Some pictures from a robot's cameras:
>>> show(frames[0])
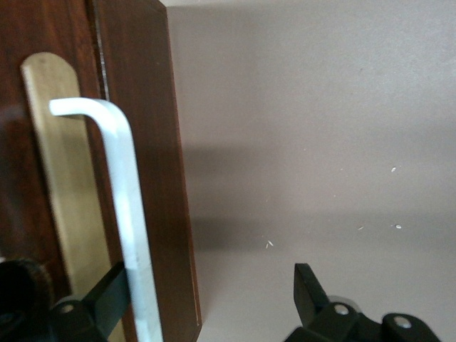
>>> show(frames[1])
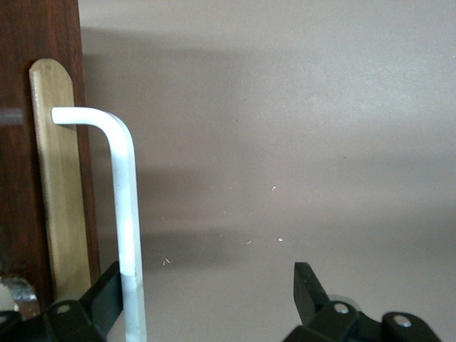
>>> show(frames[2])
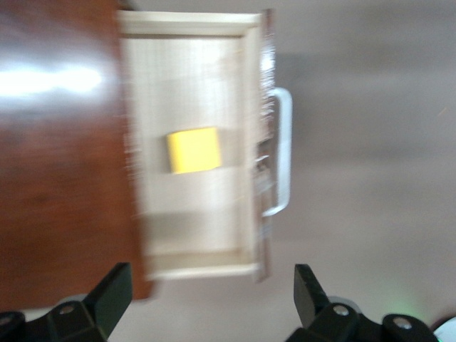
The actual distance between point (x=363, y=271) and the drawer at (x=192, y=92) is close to twenty-one inches.
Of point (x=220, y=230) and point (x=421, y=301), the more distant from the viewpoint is point (x=421, y=301).
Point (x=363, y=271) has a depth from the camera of twenty-four inches.
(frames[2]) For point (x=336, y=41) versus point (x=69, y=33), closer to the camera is point (x=69, y=33).
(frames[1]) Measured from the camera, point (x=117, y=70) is eleven inches away.
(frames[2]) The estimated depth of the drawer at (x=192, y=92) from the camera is fourteen inches.
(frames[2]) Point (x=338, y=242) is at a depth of twenty-three inches.
